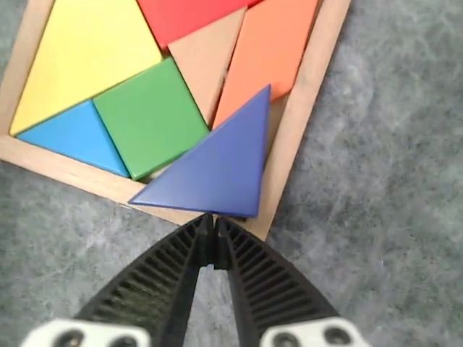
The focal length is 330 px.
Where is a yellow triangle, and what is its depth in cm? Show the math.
Pixel: (97, 43)
Edges: (49, 19), (88, 98)
Size in pixels = √((88 − 49)² + (98 − 19)²) = 88 px
Real size ≈ 3.7 cm
Distance = focal length × real size / size in pixels = 330 × 3.7 / 88 = 13.9 cm
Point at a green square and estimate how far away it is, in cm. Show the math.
Pixel: (150, 113)
Edges: (131, 78), (173, 159)
Size in pixels = √((173 − 131)² + (159 − 78)²) = 91 px
Real size ≈ 3.6 cm
Distance = focal length × real size / size in pixels = 330 × 3.6 / 91 = 13.1 cm
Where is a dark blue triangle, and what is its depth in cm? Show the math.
Pixel: (215, 178)
Edges: (198, 143), (257, 214)
Size in pixels = √((257 − 198)² + (214 − 143)²) = 92 px
Real size ≈ 3.4 cm
Distance = focal length × real size / size in pixels = 330 × 3.4 / 92 = 12.2 cm
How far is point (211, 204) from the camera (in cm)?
11.9
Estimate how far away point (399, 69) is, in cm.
13.0
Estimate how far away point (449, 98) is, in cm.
12.8
